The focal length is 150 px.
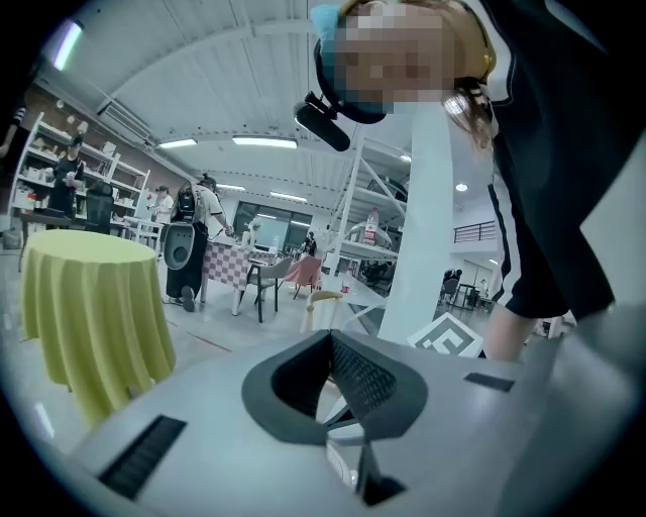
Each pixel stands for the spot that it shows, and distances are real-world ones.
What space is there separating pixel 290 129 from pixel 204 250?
2.414m

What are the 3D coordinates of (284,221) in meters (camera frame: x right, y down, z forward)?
(-1.437, -1.194, 5.140)

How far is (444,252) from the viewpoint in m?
0.848

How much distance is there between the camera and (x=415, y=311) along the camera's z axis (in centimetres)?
88.3

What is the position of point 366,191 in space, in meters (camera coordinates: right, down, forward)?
(0.326, -0.508, 1.124)

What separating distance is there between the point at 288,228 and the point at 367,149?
4.327m

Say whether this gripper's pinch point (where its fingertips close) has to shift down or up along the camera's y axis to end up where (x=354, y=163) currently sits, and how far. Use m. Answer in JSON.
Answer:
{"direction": "up", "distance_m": 0.773}

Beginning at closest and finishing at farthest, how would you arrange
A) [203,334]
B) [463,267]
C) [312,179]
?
1. [203,334]
2. [312,179]
3. [463,267]

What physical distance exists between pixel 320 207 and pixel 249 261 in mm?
3950

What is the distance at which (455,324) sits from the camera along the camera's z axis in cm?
12.9

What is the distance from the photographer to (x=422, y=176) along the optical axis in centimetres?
92.5

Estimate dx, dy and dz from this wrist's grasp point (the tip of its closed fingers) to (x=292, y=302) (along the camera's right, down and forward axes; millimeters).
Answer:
(-585, 759, 2445)

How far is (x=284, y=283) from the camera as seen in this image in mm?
3621

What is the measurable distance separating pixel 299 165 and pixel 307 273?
8.509ft

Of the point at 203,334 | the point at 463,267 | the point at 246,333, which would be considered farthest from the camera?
the point at 463,267

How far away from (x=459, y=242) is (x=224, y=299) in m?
9.002

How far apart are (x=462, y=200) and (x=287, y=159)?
7.916 m

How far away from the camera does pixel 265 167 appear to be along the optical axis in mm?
3629

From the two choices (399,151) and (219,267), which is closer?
(399,151)

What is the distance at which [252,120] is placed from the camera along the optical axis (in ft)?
6.541

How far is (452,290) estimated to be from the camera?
3.390 metres

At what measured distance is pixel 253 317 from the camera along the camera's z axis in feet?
5.394

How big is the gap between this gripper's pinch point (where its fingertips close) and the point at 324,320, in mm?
1143

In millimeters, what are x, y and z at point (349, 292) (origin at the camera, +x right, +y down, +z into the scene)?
(219, 329, 1340)

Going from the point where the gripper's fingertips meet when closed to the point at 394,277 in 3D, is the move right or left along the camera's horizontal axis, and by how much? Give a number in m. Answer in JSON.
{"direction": "right", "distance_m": 0.503}

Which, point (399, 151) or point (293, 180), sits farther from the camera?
point (293, 180)
